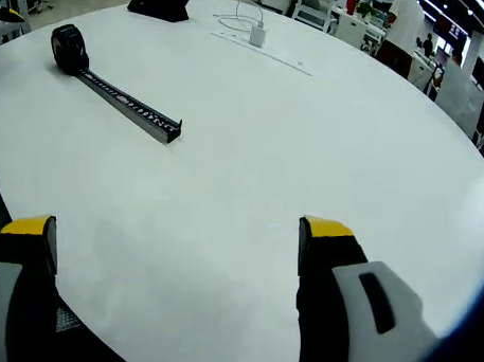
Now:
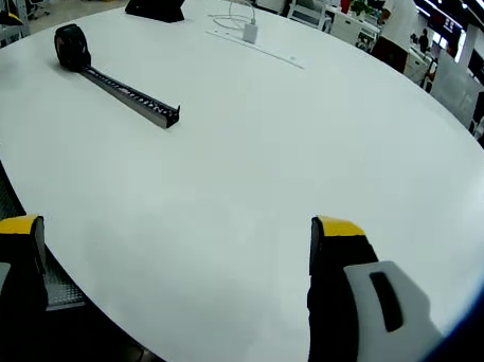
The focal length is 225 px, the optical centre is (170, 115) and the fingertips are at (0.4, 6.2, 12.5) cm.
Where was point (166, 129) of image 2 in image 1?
[166, 145]
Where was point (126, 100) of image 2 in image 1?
[125, 110]
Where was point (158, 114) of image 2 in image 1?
[158, 128]
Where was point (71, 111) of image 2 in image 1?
[66, 120]
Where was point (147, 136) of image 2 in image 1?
[146, 151]
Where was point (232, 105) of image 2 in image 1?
[237, 116]
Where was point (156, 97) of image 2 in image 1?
[156, 109]
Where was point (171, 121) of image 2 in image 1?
[172, 136]
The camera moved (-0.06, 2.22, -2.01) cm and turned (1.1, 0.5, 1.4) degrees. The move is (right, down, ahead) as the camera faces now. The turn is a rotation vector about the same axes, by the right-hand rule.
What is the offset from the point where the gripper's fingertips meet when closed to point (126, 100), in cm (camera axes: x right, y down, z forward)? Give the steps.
Same point in image 1: (125, 110)
Lens distortion: small
Without the rotation = (125, 110) rotated by (-1.1, -0.5, -1.4) degrees = (123, 115)
Shift in y = 115 - 100 = 15 px
Pixels from centre = 115 - 115 = 0 px
Depth = (focal length * move down - pixels from centre * move ahead) / shift = (225 * 2.22 - 0 * (-2.01)) / 15 = (499.5 - 0) / 15 = 499.5 / 15 = 33.3 cm
Right of the camera = (x - centre x) * depth / focal length = (126 - 170) * 33.3 / 225 = -6.5 cm
Down from the camera = (y - centre y) * depth / focal length = (100 - 115) * 33.3 / 225 = -2.2 cm
From the fingertips = (right, down, depth) - fingertips = (-6.5, -2.2, 33.3) - (0.4, 6.2, 12.5) = (-6.9, -8.4, 20.8) cm
Between the fingers? no
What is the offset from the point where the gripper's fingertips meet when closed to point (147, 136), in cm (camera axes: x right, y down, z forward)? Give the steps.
Same point in image 1: (146, 151)
Lens distortion: small
Without the rotation = (146, 151) rotated by (-1.1, -0.5, -1.4) degrees = (145, 156)
Shift in y = 156 - 136 = 20 px
Pixels from centre = 156 - 115 = 41 px
Depth = (focal length * move down - pixels from centre * move ahead) / shift = (225 * 2.22 - 41 * (-2.01)) / 20 = (499.5 - (-82.41)) / 20 = 581.91 / 20 = 29.1 cm
Right of the camera = (x - centre x) * depth / focal length = (147 - 170) * 29.1 / 225 = -3.0 cm
Down from the camera = (y - centre y) * depth / focal length = (136 - 115) * 29.1 / 225 = 2.7 cm
From the fingertips = (right, down, depth) - fingertips = (-3.0, 2.7, 29.1) - (0.4, 6.2, 12.5) = (-3.4, -3.5, 16.6) cm
Between the fingers? no
